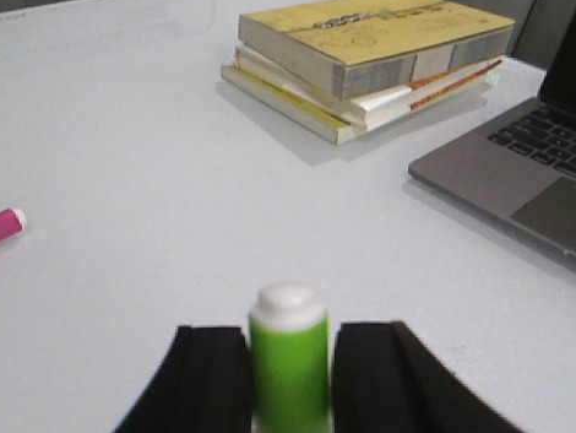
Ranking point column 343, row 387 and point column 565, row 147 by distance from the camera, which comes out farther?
point column 565, row 147

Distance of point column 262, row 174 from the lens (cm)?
44.3

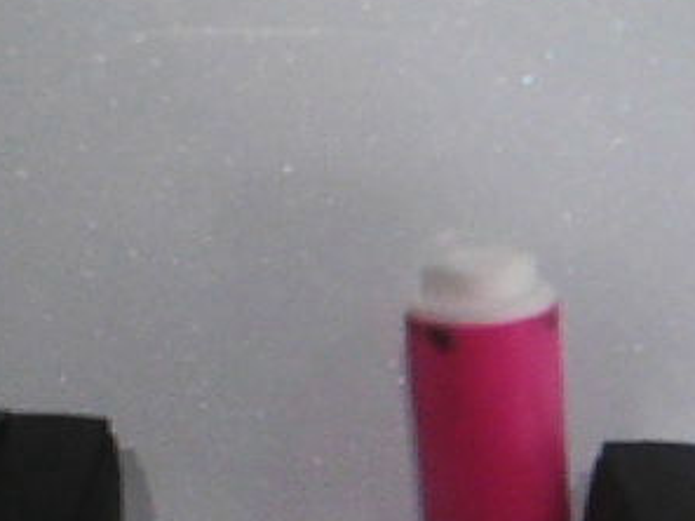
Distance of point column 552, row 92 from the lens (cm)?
12.5

